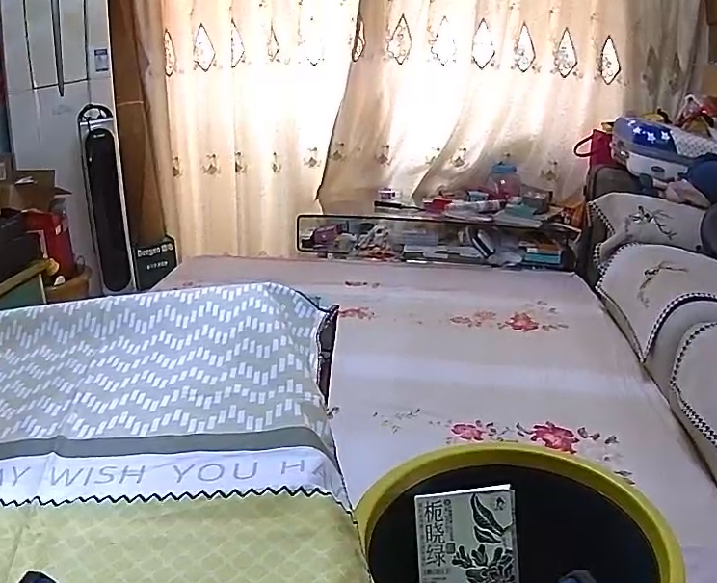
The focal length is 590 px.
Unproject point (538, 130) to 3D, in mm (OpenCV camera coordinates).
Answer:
(882, -819, 2772)

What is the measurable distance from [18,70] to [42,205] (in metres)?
0.678

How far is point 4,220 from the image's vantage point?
2.032 m

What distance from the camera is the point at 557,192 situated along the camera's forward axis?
9.222 ft

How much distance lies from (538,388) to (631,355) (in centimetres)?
45.2

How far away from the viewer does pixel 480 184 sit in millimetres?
2857

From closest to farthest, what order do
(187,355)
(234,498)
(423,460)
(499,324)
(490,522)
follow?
(234,498), (490,522), (423,460), (187,355), (499,324)

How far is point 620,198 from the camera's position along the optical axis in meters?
2.103

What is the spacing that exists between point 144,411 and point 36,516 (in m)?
0.129

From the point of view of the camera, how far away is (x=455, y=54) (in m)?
2.694

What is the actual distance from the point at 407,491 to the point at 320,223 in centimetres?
245.5

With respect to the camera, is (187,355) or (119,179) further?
(119,179)

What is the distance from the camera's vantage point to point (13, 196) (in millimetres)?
2111

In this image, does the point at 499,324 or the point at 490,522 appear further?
the point at 499,324

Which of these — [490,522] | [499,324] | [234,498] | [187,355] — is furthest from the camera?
[499,324]

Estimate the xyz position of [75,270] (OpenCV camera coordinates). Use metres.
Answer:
(-1.247, -0.136, 2.438)

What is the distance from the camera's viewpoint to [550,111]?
2725 mm

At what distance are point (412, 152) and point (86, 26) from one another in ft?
5.497

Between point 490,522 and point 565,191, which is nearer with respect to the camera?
point 490,522

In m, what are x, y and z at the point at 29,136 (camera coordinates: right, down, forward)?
(-1.460, -0.781, 2.359)

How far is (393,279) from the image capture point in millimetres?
2360

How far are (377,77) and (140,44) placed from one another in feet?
3.969

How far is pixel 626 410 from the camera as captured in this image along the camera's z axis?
4.676 ft
